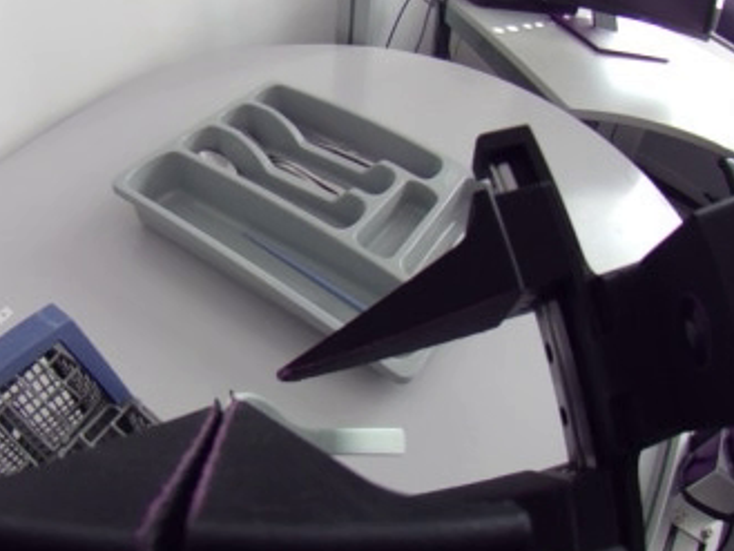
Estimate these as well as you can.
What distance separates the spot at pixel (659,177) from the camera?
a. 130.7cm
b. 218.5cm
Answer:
b
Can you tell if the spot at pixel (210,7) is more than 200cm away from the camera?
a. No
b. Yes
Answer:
a
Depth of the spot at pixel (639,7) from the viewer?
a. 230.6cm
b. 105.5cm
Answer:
b
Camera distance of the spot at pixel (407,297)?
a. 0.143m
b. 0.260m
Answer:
a
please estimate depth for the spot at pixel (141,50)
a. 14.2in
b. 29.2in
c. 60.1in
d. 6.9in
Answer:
b
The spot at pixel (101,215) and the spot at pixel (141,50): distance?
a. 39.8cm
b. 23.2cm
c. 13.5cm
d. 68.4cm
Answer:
a
